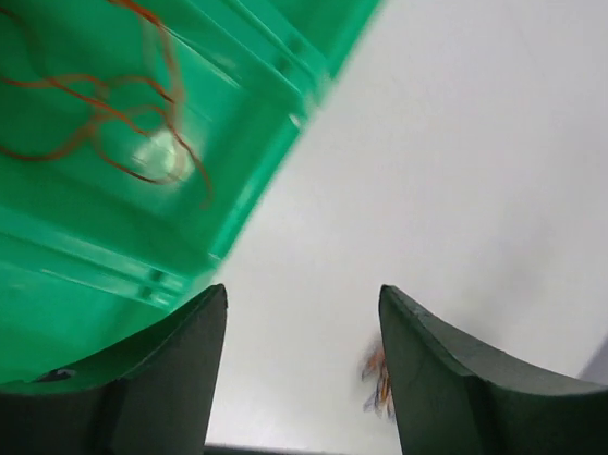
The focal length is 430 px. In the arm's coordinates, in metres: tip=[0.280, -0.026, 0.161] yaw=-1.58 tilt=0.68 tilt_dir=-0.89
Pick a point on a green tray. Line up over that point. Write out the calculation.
Green tray: pixel (77, 253)
Going straight down, the gripper lands at: (177, 179)
Offset right in the image ≈ -0.063 m
Offset up in the image ≈ 0.001 m
Image right, in the arm's axes = (cos(yaw), sin(yaw)) = (cos(-1.58), sin(-1.58)) = (-0.009, -1.000)
Image up, in the arm's axes = (-sin(yaw), cos(yaw)) = (1.000, -0.009)
Move = offset right × image right + offset up × image up = -0.063 × (-0.009, -1.000) + 0.001 × (1.000, -0.009) = (0.002, 0.063) m
Target = tip + move = (0.280, -0.026) + (0.002, 0.063) = (0.282, 0.037) m
Length of the move = √(0.002² + 0.063²) = 0.063 m
Lined up before the move (within 0.02 m)? 0.063 ≥ 0.02, so no
